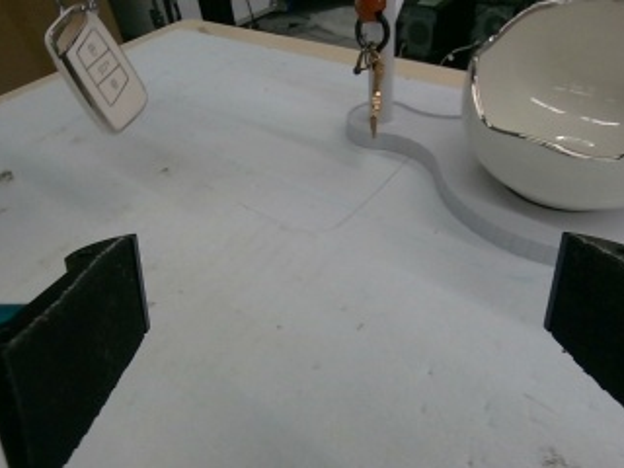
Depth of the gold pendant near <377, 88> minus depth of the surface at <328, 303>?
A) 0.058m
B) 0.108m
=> A) 0.058m
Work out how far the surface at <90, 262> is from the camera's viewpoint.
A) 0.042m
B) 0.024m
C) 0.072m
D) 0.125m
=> C) 0.072m
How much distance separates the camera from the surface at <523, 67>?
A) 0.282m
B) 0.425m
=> A) 0.282m
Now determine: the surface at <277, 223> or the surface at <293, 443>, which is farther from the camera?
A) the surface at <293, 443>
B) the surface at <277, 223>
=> B) the surface at <277, 223>
